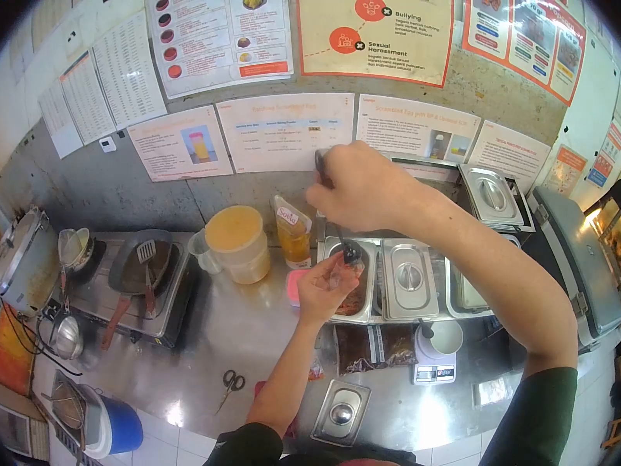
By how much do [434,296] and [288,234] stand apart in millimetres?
419

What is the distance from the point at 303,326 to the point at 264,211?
428 millimetres

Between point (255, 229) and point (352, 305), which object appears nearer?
point (352, 305)

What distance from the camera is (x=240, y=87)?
0.412 meters

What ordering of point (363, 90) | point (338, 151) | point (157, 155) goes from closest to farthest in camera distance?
point (338, 151) → point (363, 90) → point (157, 155)

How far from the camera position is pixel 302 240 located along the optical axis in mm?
699

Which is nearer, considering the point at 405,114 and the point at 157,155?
the point at 405,114

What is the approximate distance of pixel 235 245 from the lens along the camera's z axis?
0.589 meters

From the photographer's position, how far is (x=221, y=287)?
0.827 m

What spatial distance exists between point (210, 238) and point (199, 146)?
24.6 cm

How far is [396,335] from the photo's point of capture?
0.580 meters

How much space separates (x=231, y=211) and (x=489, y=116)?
0.712 metres

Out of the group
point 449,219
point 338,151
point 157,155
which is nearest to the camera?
point 449,219

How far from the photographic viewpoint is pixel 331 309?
34.2cm

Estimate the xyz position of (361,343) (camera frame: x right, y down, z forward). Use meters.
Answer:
(0.136, 0.290, 0.569)

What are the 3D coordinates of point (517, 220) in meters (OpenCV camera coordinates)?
(0.506, -0.039, 0.418)

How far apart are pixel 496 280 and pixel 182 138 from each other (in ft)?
2.126

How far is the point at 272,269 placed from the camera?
0.829 metres

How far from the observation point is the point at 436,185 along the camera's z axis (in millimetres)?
582

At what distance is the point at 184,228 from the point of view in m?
0.760

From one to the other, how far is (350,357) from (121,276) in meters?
0.734

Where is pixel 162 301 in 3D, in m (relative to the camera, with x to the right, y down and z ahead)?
(-0.426, 0.190, 0.568)
